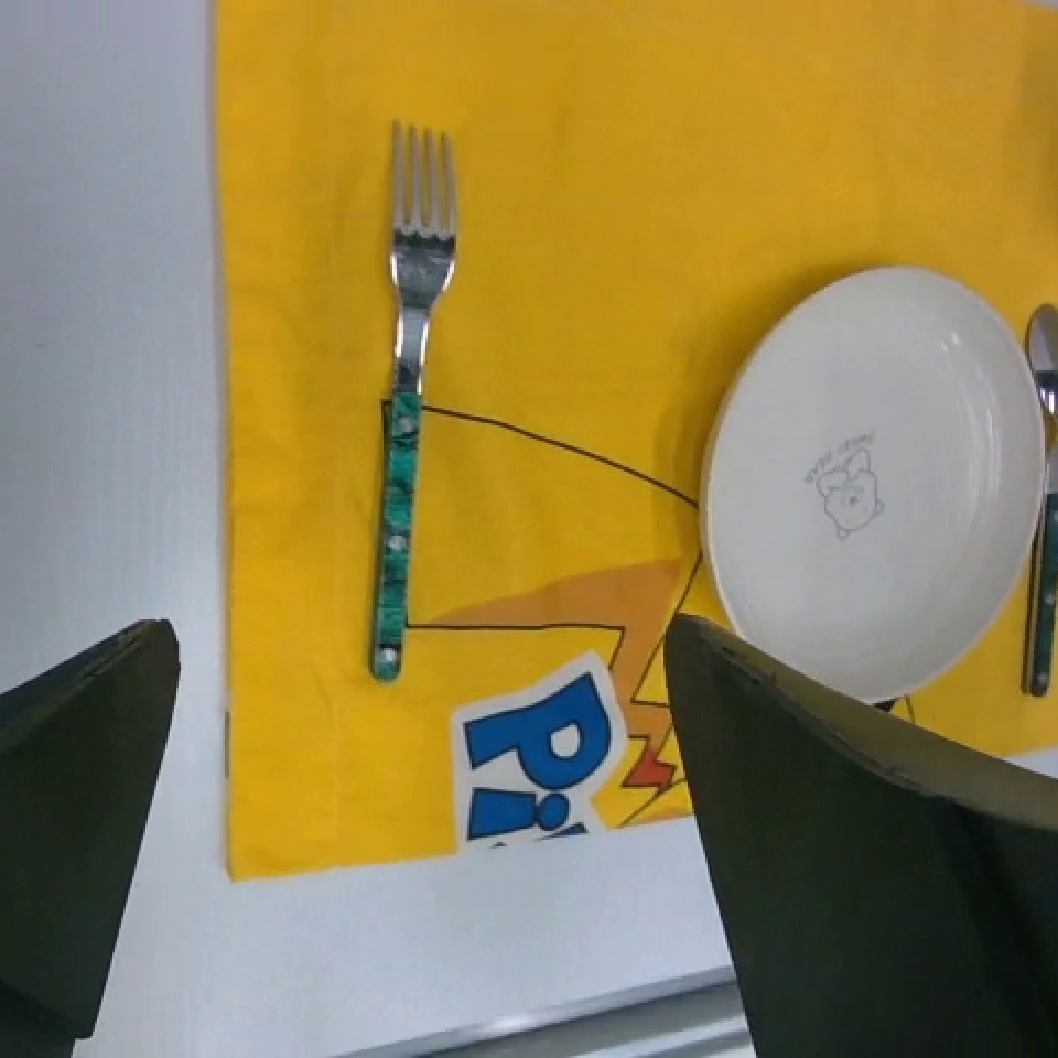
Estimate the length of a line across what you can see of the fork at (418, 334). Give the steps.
True size ~ 18.9 cm
Edge pixels: (406, 621), (427, 130)
Size in pixels = sqrt((427 - 406)**2 + (621 - 130)**2) = 491 px
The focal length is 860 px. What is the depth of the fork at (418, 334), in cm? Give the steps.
Distance = focal length * true size / size in pixels = 860 * 18.9 / 491 = 33.1 cm
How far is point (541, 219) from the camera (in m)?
0.343
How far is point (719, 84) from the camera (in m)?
0.359
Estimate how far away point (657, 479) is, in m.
0.377
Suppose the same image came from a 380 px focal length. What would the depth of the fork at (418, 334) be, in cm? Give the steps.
Distance = focal length * true size / size in pixels = 380 * 18.9 / 491 = 14.6 cm
